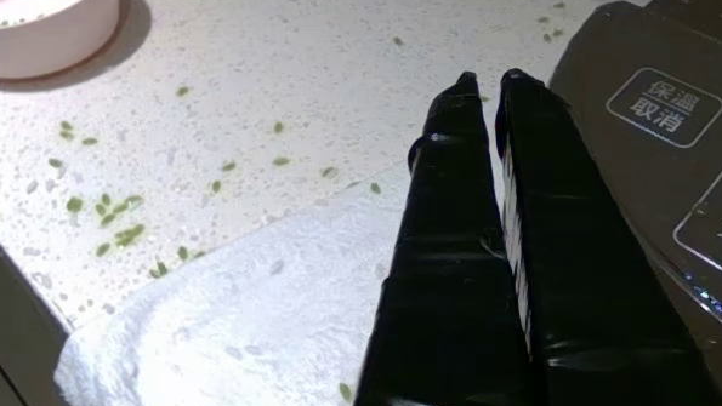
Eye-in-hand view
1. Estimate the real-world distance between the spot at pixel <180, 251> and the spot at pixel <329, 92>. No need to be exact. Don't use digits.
twelve centimetres
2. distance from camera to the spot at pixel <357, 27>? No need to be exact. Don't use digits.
forty-five centimetres
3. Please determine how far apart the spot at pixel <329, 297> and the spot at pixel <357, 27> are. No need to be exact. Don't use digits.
eighteen centimetres
